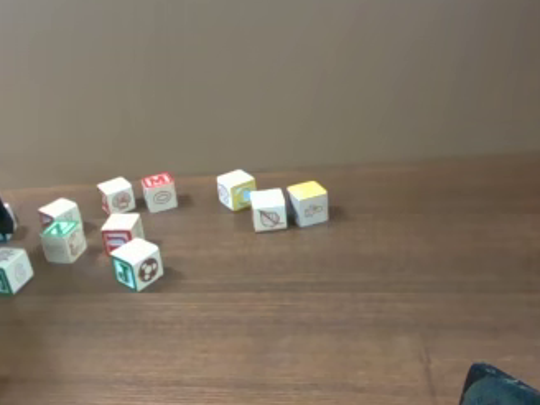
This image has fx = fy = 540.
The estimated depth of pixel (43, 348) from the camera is 38.0 centimeters.
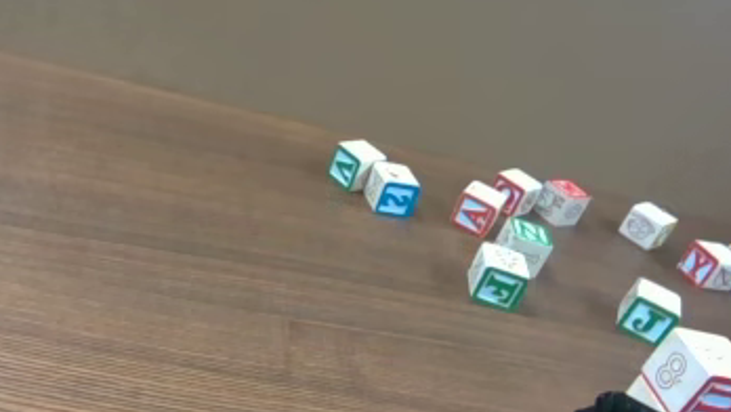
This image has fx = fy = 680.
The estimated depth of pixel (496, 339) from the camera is 44.6 centimeters.
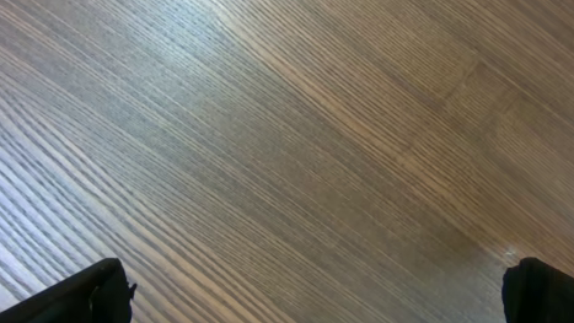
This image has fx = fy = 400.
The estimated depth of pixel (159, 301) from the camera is 27.8 centimeters.
